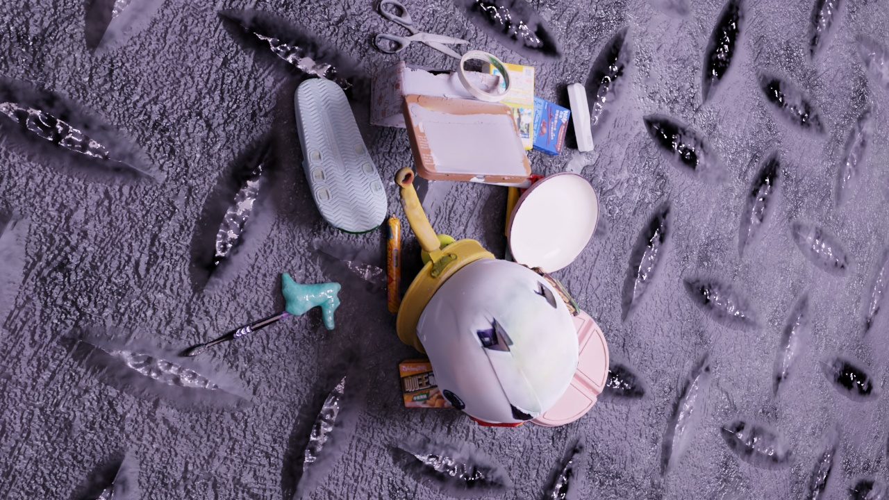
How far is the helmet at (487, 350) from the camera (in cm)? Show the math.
Endpoints: (497, 259), (497, 422)
Real span ≈ 23.4 cm
Span in pixels = 422 - 259 = 163 px
Focal length ≈ 640 px
Depth = focal length * real span / span in pixels = 640 * 23.4 / 163 = 91.9 cm
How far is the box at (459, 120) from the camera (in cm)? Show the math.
Endpoints: (371, 122), (516, 122)
Real span ≈ 21.5 cm
Span in pixels = 516 - 371 = 145 px
Depth = focal length * real span / span in pixels = 640 * 21.5 / 145 = 94.9 cm
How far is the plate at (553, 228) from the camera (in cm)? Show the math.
Endpoints: (553, 174), (553, 272)
Real span ≈ 17.2 cm
Span in pixels = 272 - 174 = 98 px
Depth = focal length * real span / span in pixels = 640 * 17.2 / 98 = 112.3 cm
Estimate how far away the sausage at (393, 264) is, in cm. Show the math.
Endpoints: (394, 216), (393, 313)
Real span ≈ 15.8 cm
Span in pixels = sqrt((394 - 393)^2 + (313 - 216)^2) = 97 px
Depth = focal length * real span / span in pixels = 640 * 15.8 / 97 = 104.2 cm
